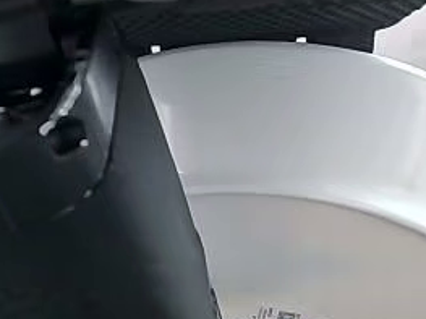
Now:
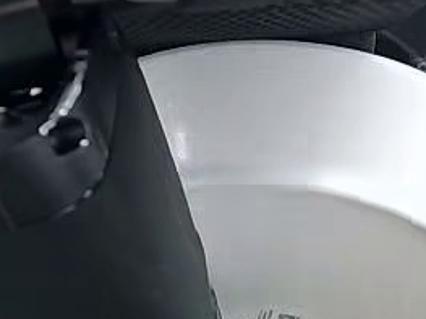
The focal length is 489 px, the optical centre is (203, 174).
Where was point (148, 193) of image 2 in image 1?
on the gripper
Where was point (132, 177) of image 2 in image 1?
on the gripper
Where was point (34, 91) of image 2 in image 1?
on the gripper
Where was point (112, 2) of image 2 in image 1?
on the gripper
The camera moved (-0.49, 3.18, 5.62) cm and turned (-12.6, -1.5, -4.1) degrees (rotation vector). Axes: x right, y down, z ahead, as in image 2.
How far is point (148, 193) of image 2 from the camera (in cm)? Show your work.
In image 1: it moves with the camera, so can't triangulate
Estimated depth: about 6.3 cm
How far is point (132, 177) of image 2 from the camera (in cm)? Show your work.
In image 1: it moves with the camera, so can't triangulate
Estimated depth: about 6.0 cm
